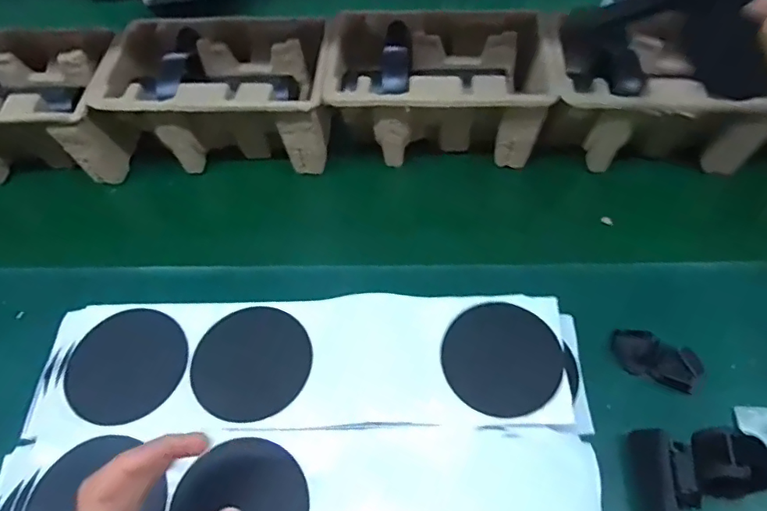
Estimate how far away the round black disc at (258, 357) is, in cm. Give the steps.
Opposite edges: (191, 364), (312, 364)
True size ≈ 9.6 cm
Apparent size = 312 − 191 = 121 px
Focal length ≈ 510 px
Depth = focal length × true size / apparent size = 510 × 9.6 / 121 = 40.5 cm
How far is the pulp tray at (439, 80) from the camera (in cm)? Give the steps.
Opposite edges: (322, 86), (558, 86)
True size ≈ 26.4 cm
Apparent size = 558 − 322 = 236 px
Depth = focal length × true size / apparent size = 510 × 26.4 / 236 = 57.1 cm
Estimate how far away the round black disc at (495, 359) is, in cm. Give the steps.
Opposite edges: (440, 361), (565, 361)
True size ≈ 10.0 cm
Apparent size = 565 − 440 = 125 px
Depth = focal length × true size / apparent size = 510 × 10.0 / 125 = 40.8 cm
